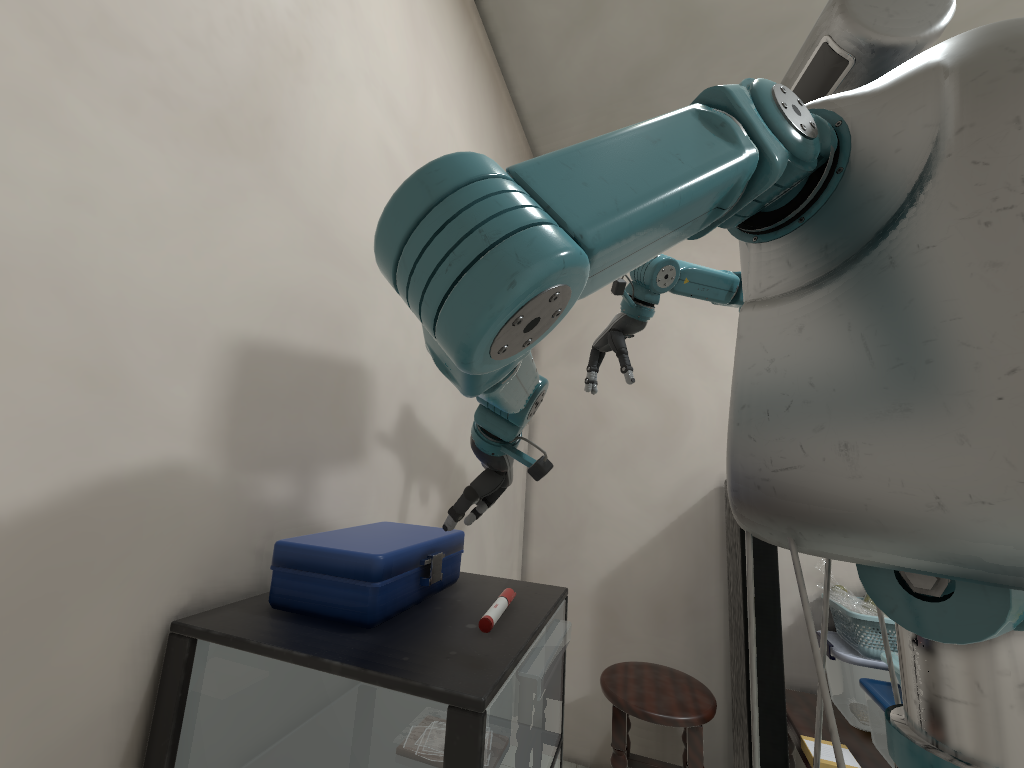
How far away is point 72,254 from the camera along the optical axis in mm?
410

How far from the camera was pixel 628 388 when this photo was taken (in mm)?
1801

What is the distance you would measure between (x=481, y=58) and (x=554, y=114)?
0.45 meters

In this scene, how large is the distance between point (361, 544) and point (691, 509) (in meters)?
1.42

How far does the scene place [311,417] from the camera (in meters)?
0.70

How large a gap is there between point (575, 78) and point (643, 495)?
1610mm

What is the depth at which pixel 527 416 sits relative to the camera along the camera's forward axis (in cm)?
49.1

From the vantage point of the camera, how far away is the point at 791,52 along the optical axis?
4.704ft

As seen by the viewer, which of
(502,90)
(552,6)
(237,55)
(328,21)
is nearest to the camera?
(237,55)

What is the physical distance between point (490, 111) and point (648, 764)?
2229mm

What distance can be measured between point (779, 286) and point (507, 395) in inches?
10.77

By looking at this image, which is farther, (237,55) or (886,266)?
(237,55)

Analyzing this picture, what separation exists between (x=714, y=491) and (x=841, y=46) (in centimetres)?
146.7

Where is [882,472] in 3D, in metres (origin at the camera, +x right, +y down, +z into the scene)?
(0.264, 0.063, 0.303)

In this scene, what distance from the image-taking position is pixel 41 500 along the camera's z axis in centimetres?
38.9

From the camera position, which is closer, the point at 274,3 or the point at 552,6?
the point at 274,3

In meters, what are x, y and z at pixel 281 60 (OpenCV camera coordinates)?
(-0.348, -0.488, 0.641)

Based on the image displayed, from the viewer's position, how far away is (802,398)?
0.35 m

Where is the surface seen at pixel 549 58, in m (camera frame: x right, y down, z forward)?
(0.133, -1.153, 1.507)

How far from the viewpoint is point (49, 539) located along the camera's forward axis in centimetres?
39.4

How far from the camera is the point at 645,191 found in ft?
0.82

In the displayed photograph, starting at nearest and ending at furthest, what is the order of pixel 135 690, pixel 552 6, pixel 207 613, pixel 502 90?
1. pixel 135 690
2. pixel 207 613
3. pixel 552 6
4. pixel 502 90

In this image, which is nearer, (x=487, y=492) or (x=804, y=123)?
(x=804, y=123)
